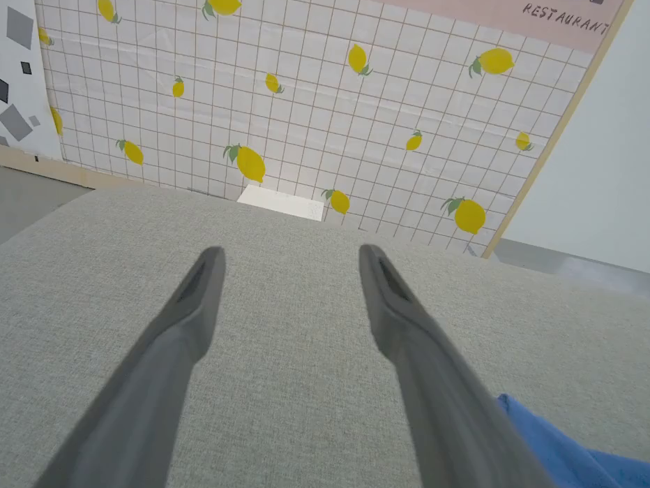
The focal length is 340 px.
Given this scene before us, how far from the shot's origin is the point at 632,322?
0.395 meters

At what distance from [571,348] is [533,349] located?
0.045 metres

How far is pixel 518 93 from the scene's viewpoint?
78.6 centimetres

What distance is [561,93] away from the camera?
783 mm

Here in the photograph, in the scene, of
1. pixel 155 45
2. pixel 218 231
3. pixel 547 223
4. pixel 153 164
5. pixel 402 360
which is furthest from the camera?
pixel 547 223

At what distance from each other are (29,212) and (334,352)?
1.033 meters

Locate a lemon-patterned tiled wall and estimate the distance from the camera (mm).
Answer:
[286, 98], 806 mm

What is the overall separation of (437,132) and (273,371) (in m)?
0.769

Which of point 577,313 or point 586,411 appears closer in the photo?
point 586,411

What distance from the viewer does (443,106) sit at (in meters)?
0.805

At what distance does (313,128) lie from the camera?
842mm

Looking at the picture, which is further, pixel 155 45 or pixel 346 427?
pixel 155 45

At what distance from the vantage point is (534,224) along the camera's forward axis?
45.11 inches

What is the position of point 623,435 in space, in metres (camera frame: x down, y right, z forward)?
(0.132, 0.205, 0.253)

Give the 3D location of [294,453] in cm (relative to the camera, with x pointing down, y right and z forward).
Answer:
(11.5, -1.7, 18.7)

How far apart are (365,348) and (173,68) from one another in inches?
32.60

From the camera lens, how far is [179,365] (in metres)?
0.069

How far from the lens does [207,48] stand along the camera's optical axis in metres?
0.747
